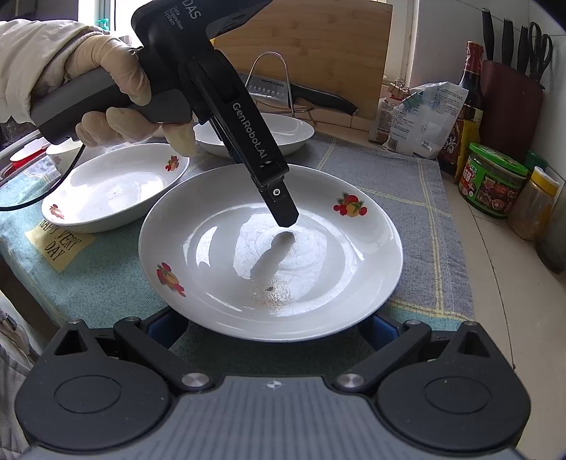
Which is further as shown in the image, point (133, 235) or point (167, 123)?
point (133, 235)

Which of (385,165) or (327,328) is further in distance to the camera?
(385,165)

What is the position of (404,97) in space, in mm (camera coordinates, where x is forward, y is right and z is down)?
(403, 235, -269)

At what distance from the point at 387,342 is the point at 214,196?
0.514 ft

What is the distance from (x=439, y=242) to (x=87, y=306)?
315 millimetres

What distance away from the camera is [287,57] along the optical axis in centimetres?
40.8

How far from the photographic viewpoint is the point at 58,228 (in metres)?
0.217

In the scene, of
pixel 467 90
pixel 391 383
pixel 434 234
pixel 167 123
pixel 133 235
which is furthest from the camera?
pixel 467 90

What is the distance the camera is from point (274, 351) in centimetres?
14.6

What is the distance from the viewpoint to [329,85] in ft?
1.323

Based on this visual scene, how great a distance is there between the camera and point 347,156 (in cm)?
37.6

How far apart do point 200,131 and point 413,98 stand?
34.8 cm

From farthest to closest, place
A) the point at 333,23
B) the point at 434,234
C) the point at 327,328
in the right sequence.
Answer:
the point at 333,23 > the point at 434,234 > the point at 327,328

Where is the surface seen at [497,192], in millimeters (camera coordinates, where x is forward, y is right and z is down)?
(264, 297, -66)

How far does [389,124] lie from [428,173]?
139 mm

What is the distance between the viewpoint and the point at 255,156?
5.41 inches

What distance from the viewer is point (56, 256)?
0.618ft

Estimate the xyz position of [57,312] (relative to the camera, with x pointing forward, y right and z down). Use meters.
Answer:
(0.150, -0.175, 0.056)

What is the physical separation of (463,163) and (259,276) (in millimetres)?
375

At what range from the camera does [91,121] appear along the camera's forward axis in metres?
0.135

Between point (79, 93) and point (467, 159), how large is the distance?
1.496ft

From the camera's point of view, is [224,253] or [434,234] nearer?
[224,253]

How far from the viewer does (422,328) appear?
82 millimetres
